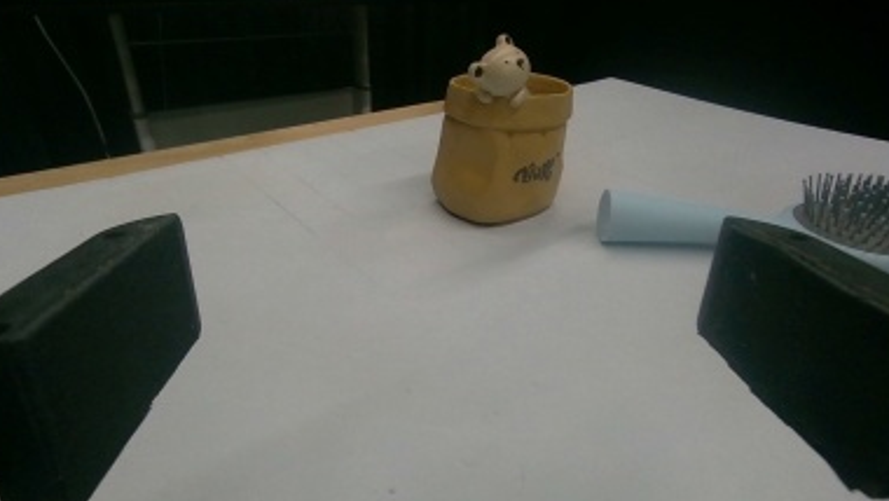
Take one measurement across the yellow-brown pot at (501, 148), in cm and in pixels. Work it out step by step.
True size ≈ 7.2 cm
Edge pixels: (488, 223), (509, 100)
Size in the image = sqrt((509 - 488)^2 + (223 - 100)^2) = 125 px
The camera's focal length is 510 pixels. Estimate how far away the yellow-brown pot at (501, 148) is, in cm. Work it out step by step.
Distance = focal length * true size / size in the image = 510 * 7.2 / 125 = 29.4 cm
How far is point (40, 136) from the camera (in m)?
1.29
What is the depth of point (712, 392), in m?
0.20
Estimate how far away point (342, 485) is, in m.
0.16
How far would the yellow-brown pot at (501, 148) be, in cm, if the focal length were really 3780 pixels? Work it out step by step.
Distance = focal length * true size / size in the image = 3780 * 7.2 / 125 = 217.7 cm
